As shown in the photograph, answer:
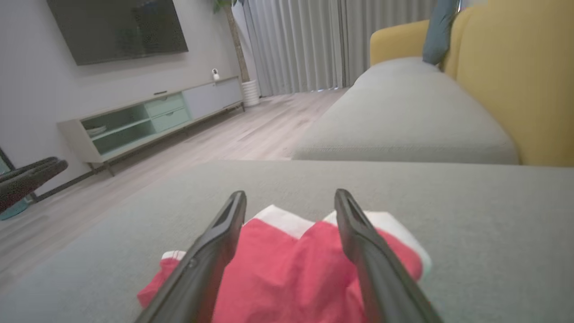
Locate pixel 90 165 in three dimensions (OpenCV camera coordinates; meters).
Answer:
(-1.738, -0.124, 1.902)

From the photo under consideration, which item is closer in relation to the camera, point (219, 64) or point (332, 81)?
point (219, 64)

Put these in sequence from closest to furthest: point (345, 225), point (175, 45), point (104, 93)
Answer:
point (345, 225)
point (104, 93)
point (175, 45)

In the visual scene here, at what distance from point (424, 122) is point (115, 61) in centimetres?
264.0

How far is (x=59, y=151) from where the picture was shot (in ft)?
5.538

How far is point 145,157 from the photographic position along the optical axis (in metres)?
2.143

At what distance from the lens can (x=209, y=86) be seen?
8.618 feet

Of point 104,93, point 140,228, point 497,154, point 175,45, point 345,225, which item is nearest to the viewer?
point 345,225

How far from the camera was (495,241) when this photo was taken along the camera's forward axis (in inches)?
8.12

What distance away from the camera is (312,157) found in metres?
0.649

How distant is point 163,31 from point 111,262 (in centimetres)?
287.5

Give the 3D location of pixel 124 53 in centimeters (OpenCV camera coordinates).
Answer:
(-152.4, -118.5, 200.8)

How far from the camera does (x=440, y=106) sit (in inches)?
26.41

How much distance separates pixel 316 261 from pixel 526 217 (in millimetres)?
238

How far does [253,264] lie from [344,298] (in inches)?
2.95

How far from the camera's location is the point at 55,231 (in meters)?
1.210

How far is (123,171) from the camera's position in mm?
1900

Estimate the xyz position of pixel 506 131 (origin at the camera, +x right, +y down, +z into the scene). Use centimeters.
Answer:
(56.5, -12.5, 54.5)

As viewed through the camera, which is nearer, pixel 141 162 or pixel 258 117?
pixel 141 162

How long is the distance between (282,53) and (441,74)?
308.9 cm

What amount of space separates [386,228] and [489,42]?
0.995 metres

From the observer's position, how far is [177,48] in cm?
250.2

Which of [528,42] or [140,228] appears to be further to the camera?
[528,42]
